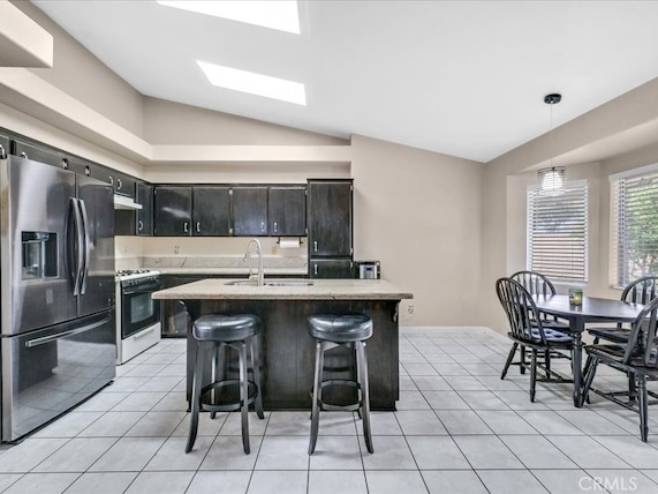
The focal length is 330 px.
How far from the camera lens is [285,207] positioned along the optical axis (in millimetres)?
4792

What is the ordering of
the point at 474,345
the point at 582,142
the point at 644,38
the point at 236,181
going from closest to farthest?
the point at 644,38 < the point at 582,142 < the point at 474,345 < the point at 236,181

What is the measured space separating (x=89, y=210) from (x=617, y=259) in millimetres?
5272

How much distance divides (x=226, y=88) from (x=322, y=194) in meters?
1.77

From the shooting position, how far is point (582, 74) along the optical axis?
8.18 ft

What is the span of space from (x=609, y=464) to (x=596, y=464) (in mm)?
70

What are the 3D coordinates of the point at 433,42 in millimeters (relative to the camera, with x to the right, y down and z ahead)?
(774, -1515, 2426)

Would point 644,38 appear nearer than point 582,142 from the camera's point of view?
Yes

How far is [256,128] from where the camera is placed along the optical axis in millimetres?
4896

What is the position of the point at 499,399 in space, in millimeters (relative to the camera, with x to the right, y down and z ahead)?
(1419, 1273, 2740)

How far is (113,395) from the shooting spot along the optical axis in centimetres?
281

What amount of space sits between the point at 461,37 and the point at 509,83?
745mm

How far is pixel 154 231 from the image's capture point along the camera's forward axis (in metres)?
4.72

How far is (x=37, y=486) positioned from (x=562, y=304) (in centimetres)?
390

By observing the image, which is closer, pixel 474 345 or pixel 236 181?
pixel 474 345

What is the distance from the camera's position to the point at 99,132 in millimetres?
3539

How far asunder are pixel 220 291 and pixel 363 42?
2206 millimetres

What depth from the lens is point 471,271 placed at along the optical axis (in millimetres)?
4814

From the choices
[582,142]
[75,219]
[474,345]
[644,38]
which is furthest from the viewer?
[474,345]

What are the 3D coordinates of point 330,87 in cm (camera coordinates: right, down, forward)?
(1, -168, 343)

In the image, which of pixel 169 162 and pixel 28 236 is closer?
pixel 28 236

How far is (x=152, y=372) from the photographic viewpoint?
3330 mm

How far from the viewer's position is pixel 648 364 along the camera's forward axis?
226cm
